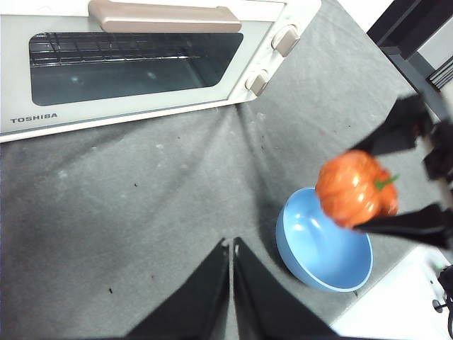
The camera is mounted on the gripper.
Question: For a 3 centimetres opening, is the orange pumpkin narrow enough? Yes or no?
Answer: No

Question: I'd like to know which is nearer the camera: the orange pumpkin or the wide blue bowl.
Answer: The orange pumpkin

